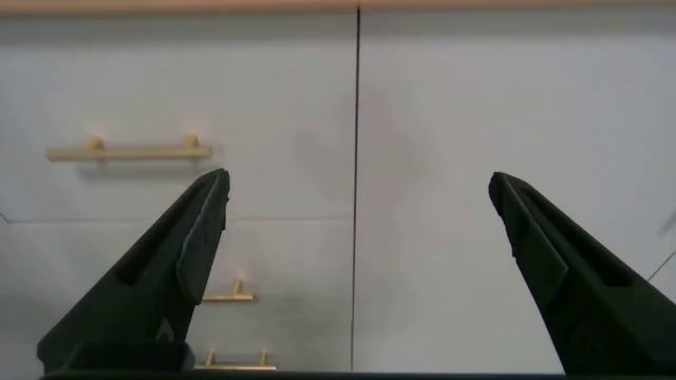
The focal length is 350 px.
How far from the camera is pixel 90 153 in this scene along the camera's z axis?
29.4cm

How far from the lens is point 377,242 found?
1.355ft

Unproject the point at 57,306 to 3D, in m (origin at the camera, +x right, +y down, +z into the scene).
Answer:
(-0.396, 0.166, 0.486)

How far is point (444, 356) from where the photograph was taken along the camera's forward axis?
65.0cm

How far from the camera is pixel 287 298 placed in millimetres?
487

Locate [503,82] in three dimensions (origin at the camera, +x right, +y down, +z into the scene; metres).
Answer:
(0.136, -0.087, 0.276)

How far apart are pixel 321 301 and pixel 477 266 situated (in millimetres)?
221

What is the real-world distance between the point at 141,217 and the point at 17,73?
6.54 inches

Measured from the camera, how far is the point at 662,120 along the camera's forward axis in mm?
311

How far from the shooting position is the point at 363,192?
358 millimetres

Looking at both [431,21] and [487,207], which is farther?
[487,207]

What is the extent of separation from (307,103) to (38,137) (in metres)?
0.239

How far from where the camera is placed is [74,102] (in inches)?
10.96

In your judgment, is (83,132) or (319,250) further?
(319,250)

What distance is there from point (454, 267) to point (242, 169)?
11.98 inches

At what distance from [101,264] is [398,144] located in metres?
0.387

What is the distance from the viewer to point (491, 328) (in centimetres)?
58.8

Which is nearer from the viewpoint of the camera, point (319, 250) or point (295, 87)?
point (295, 87)

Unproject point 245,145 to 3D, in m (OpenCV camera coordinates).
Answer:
(-0.082, -0.041, 0.313)

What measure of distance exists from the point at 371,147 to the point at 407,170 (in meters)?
0.047

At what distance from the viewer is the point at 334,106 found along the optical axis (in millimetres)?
288
